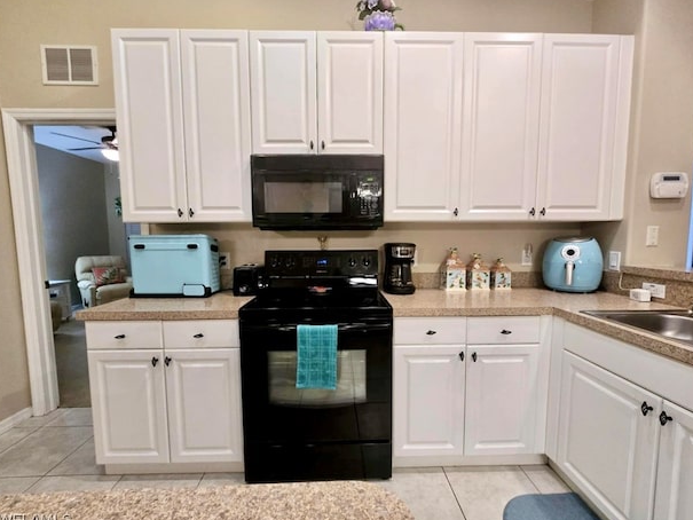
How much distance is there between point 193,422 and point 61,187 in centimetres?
601

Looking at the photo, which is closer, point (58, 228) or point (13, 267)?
point (13, 267)

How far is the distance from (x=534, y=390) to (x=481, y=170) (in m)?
1.30

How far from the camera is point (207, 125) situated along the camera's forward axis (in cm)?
203

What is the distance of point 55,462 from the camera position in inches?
81.5

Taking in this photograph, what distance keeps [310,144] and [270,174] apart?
296 mm

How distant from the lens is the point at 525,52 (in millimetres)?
2007

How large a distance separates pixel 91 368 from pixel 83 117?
1.68 meters

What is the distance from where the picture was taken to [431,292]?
2251 millimetres

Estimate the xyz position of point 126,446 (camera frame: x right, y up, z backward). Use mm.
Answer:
(-1194, -1011, -1884)

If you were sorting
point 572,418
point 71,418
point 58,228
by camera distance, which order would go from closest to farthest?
point 572,418 < point 71,418 < point 58,228

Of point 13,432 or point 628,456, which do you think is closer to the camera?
point 628,456

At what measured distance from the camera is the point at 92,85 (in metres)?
2.34

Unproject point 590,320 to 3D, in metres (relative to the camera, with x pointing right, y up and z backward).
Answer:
(1.14, -0.28, -1.60)

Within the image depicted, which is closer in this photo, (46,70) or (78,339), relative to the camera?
(46,70)

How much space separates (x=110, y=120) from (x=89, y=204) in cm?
529

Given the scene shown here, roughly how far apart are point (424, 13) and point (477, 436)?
2691mm

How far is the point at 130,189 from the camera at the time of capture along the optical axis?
2.05 meters

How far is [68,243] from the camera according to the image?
5926mm

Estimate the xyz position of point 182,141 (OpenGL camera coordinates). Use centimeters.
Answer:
(-96, 70, -203)

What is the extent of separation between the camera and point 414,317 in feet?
6.00

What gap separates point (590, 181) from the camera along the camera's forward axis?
6.84 feet

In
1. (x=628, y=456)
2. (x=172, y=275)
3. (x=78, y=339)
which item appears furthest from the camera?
(x=78, y=339)
